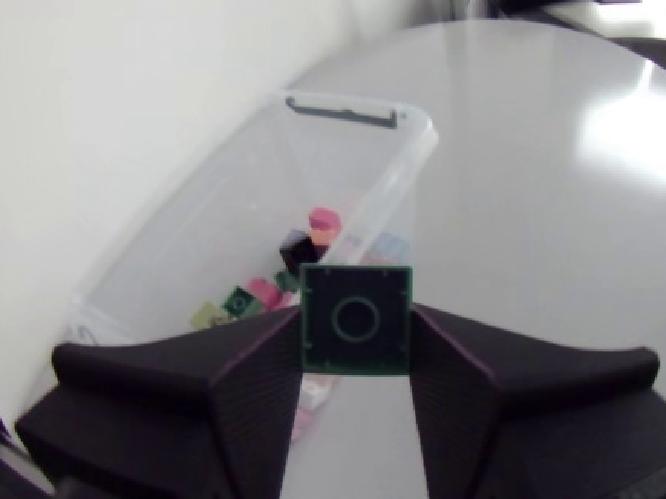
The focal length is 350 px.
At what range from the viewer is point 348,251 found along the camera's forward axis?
18.8 centimetres

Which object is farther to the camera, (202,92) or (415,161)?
(202,92)

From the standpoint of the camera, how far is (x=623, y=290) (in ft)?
0.887

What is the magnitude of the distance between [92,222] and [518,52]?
86.8 cm

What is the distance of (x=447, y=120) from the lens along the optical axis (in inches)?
19.27

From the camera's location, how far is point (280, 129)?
33.5 centimetres

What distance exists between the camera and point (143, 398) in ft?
0.142

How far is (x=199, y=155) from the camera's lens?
28.8cm

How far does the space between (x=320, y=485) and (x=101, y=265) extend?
263 millimetres

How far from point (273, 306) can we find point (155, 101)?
39.4 cm

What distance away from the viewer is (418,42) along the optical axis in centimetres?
68.1

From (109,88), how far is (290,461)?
0.539 metres

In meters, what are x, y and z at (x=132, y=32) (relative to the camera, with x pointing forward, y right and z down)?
(0.388, -0.315, -0.318)

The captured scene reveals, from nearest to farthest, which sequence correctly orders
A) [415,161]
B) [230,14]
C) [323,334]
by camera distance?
[323,334]
[415,161]
[230,14]

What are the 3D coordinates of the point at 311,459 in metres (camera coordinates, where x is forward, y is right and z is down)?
(0.277, -0.022, 0.194)

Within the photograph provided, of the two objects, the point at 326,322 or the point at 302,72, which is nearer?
the point at 326,322

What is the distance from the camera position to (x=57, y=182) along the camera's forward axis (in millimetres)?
387
